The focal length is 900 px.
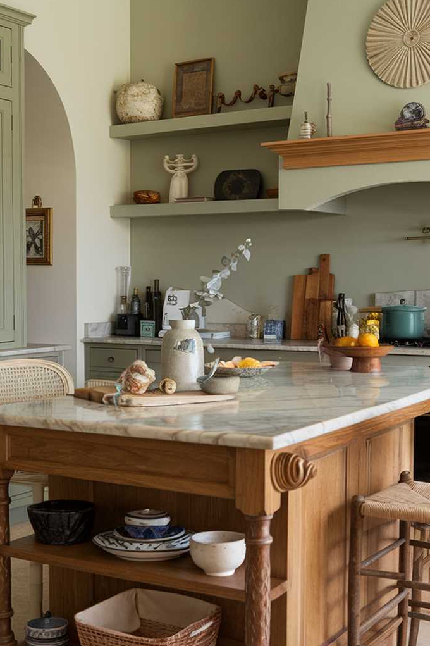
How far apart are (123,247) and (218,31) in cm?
151

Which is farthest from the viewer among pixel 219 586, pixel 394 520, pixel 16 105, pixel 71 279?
pixel 71 279

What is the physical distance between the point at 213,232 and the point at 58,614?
336 cm

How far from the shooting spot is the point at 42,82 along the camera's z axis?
212 inches

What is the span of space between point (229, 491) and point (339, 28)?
3.45 m

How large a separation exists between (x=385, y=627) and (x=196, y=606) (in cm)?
73

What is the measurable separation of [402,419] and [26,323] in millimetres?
2890

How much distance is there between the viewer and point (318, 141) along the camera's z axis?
4871 millimetres

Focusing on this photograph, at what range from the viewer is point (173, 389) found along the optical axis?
277 centimetres

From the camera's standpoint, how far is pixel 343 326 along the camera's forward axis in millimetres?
5290

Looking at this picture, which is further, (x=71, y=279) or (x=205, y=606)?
(x=71, y=279)

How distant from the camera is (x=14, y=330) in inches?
187

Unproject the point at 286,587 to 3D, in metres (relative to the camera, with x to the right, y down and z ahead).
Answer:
(0.19, 0.70, 2.37)

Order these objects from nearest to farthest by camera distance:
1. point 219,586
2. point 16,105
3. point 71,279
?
point 219,586, point 16,105, point 71,279

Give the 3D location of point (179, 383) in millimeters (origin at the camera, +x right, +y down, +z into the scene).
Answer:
(-117, 197, 2947)

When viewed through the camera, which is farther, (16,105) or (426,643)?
(16,105)

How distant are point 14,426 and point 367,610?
1.33 meters

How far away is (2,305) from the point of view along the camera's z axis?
184 inches

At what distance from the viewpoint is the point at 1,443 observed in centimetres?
263

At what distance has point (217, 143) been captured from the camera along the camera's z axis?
583 cm

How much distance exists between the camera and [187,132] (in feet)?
19.1

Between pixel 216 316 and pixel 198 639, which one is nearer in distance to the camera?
pixel 198 639

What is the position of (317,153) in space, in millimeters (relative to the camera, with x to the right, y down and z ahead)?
(551, -917, 4941)
